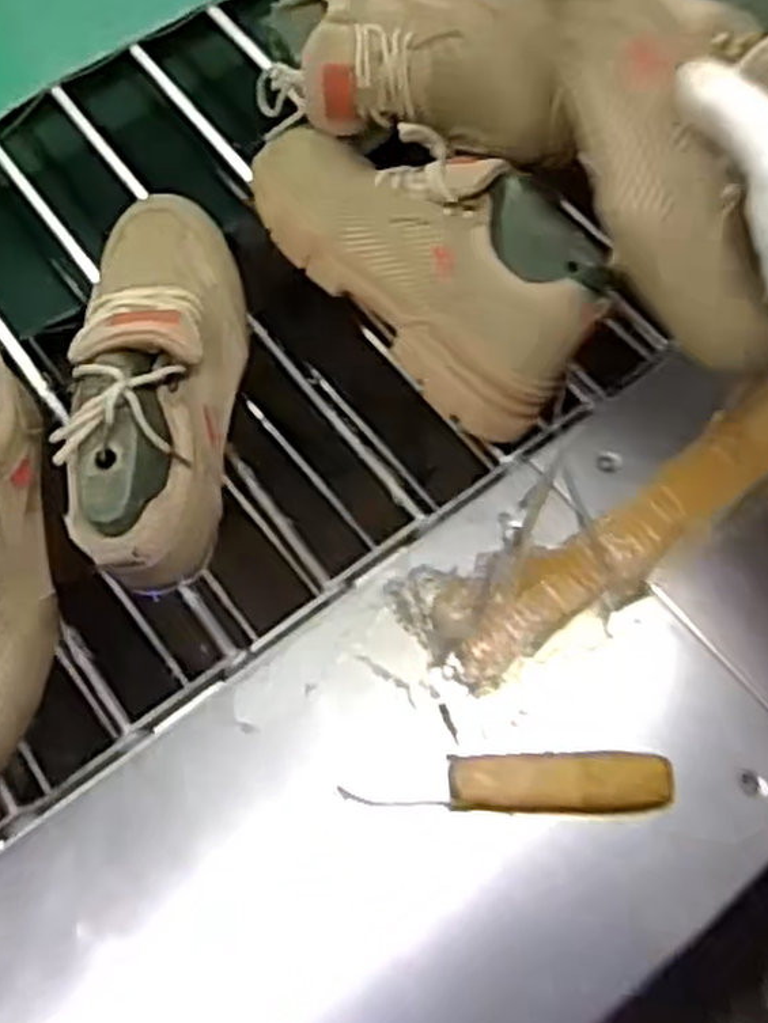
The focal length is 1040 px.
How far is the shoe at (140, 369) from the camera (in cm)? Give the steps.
Opposite edges: (188, 198), (125, 588)
True size parallel to the image plane ≈ 23.2 cm
Size in the image = sqrt((188 - 125)^2 + (588 - 198)^2) = 395 px
Distance from the camera = focal length * true size / size in the image = 1040 * 23.2 / 395 = 61.1 cm
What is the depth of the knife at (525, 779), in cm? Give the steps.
Opposite edges: (338, 786), (673, 786)
True size parallel to the image plane ≈ 17.0 cm
Size in the image = 673 - 338 = 335 px
Distance from the camera = focal length * true size / size in the image = 1040 * 17.0 / 335 = 52.8 cm
